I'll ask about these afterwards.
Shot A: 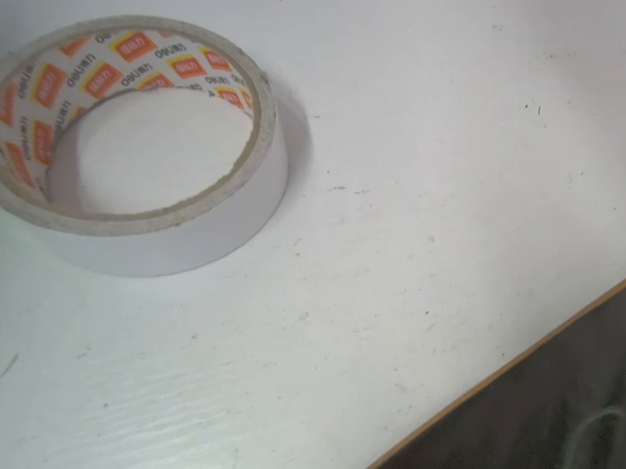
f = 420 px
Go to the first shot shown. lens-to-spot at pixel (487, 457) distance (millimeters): 124
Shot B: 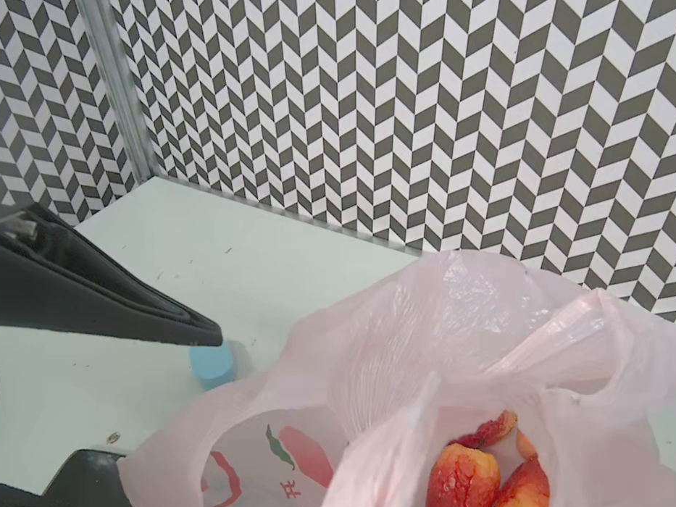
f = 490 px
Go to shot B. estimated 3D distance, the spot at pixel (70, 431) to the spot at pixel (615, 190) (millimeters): 560
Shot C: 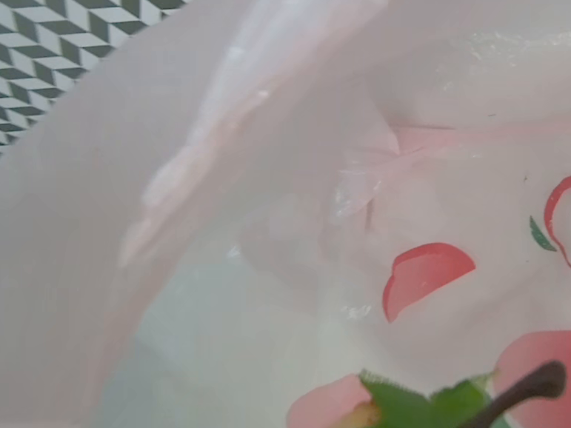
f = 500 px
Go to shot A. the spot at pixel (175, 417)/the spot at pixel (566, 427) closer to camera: spot at pixel (566, 427)
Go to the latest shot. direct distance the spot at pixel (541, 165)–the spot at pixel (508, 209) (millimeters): 26
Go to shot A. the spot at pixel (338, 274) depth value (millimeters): 167
